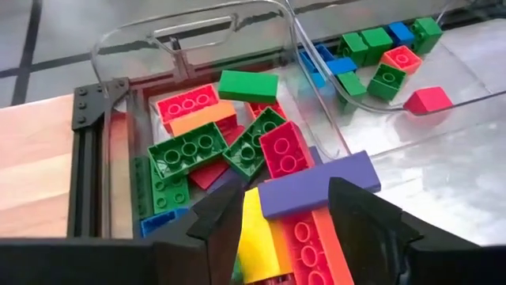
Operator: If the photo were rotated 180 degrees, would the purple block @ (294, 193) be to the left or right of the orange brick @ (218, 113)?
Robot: left
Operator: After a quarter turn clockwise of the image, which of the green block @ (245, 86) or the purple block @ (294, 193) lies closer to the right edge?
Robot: the green block
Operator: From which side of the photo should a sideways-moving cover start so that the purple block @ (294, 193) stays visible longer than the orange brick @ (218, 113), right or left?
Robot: left
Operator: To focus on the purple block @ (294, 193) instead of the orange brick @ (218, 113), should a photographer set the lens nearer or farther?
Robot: nearer
